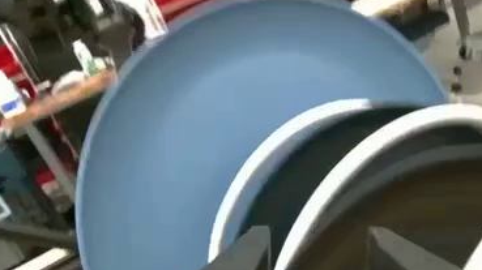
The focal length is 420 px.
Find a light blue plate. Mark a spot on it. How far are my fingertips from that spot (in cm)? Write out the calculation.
Where the fingertips would meet: at (320, 237), depth ≈ 10.9 cm
Light blue plate: at (199, 154), depth ≈ 24.7 cm
Ahead = object depth − fingertip depth = 24.7 − 10.9 = 13.8 cm
Right of the fingertips ≈ -5.8 cm
Down from the fingertips ≈ -2.5 cm
Distance = √(ahead² + right² + down²) = √(13.8² + (-5.8)² + (-2.5)²) = 15.2 cm
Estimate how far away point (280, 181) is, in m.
0.196
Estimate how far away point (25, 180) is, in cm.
217.1
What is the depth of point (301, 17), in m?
0.266
